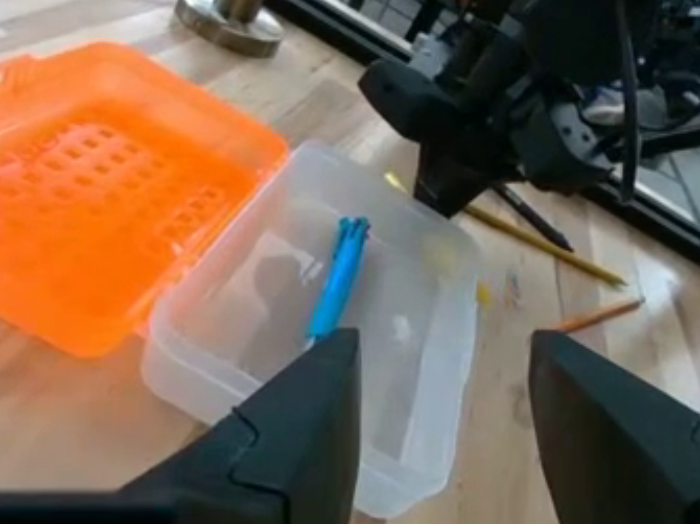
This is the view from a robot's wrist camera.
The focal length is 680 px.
quick check: the spot at pixel (441, 184) or the spot at pixel (251, 318) closer to cam? spot at pixel (251, 318)
Say the depth of the spot at pixel (435, 489). Report lengths in centimeters. Just the number. 26.5
camera to the spot at pixel (226, 477) distance pls
Report lengths in centimeters. Just the number. 6.3
distance camera the spot at pixel (546, 46)
Report lengths in centimeters. Just the number. 33.5
Now determine: the spot at pixel (161, 197) or the spot at pixel (439, 506), which is farther from the camera? spot at pixel (161, 197)
